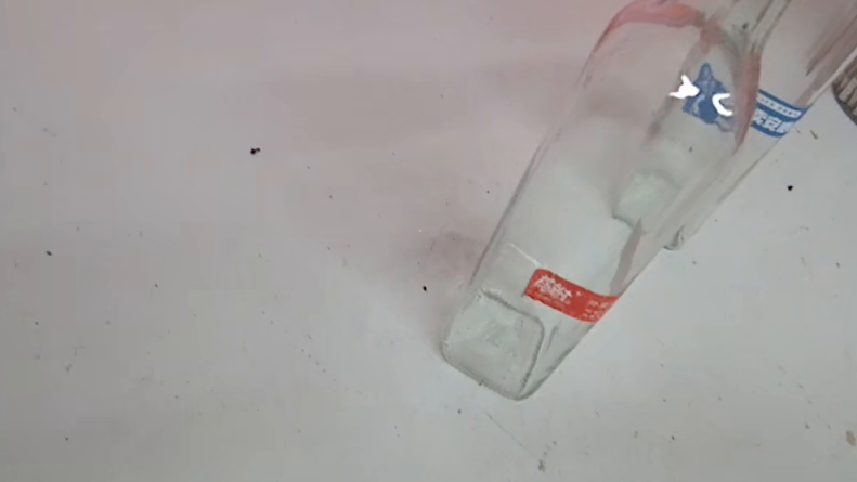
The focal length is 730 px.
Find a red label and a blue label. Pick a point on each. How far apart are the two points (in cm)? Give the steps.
Red label: at (572, 300), depth ≈ 29.2 cm
Blue label: at (781, 115), depth ≈ 35.5 cm
Difference in the image plane ≈ 14.0 cm
Depth difference = 35.5 − 29.2 = 6.3 cm
Total distance = √(difference in the image plane² + depth difference²) = √(14.0² + 6.3²) = 15.4 cm
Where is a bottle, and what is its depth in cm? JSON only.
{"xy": [644, 142], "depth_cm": 23.7}
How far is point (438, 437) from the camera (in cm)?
34.9
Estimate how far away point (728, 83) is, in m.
0.220
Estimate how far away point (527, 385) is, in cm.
35.4
